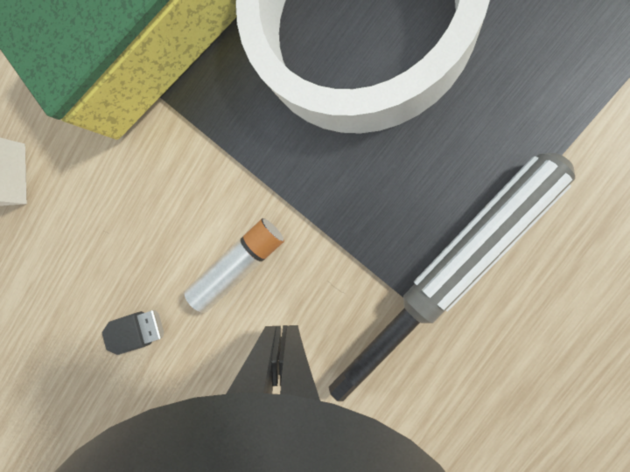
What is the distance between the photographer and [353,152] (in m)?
0.16

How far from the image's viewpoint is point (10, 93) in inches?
8.31

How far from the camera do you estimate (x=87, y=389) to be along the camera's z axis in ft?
0.65

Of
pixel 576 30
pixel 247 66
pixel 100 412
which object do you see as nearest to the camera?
pixel 576 30

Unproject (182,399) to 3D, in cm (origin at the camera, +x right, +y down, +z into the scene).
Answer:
(-6.5, 8.0, 18.4)

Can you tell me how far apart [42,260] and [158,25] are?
140 mm

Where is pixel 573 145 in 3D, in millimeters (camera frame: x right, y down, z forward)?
(100, -35, 145)

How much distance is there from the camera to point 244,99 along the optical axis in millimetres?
175

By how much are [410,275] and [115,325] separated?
0.14m

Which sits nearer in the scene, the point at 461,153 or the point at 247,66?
the point at 461,153

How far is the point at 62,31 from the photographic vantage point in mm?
151

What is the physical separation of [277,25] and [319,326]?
13.6 cm

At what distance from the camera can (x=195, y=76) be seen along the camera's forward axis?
181 mm

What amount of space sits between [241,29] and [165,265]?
11.3 cm

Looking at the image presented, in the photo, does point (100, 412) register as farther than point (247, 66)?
Yes

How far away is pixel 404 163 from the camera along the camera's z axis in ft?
0.52

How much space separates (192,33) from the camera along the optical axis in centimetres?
16.5
